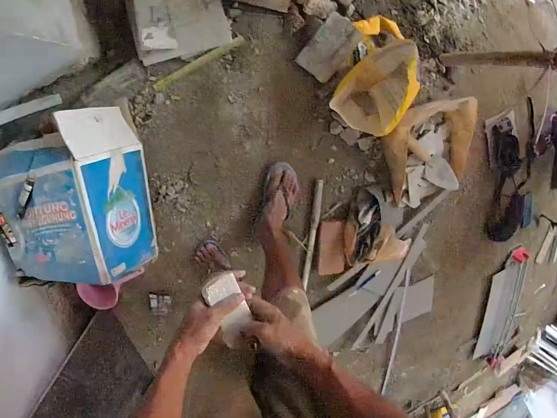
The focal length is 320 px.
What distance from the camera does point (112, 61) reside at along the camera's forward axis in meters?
0.778

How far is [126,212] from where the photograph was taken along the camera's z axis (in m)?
0.733

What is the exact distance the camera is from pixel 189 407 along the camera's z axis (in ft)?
1.477

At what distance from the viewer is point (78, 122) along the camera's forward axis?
1.989 ft

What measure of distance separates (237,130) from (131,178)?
33.1 centimetres

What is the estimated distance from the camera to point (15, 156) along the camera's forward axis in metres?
0.604

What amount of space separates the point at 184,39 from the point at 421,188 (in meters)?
0.864

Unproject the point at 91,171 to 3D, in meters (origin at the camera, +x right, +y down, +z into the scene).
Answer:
(-0.410, -0.086, 0.620)

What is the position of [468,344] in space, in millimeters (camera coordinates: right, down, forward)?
(1084, 695, 1404)

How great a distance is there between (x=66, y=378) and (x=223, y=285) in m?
0.705

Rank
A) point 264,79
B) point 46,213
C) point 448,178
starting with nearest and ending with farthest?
point 46,213 < point 264,79 < point 448,178

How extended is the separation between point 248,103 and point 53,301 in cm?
87.5

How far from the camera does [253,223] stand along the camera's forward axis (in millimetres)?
1024

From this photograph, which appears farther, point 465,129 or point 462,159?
point 462,159

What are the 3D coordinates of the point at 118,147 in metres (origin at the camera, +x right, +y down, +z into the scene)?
(-0.386, -0.156, 0.703)

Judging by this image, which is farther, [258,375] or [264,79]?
[264,79]

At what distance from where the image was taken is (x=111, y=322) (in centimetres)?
98.3

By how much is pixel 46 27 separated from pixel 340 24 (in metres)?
0.719

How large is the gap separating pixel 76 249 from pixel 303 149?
67.9 cm

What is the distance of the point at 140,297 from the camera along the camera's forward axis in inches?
40.92

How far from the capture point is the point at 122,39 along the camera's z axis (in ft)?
2.465

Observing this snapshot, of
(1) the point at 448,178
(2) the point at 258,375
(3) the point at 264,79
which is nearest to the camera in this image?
(2) the point at 258,375

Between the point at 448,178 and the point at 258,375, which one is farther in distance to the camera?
the point at 448,178
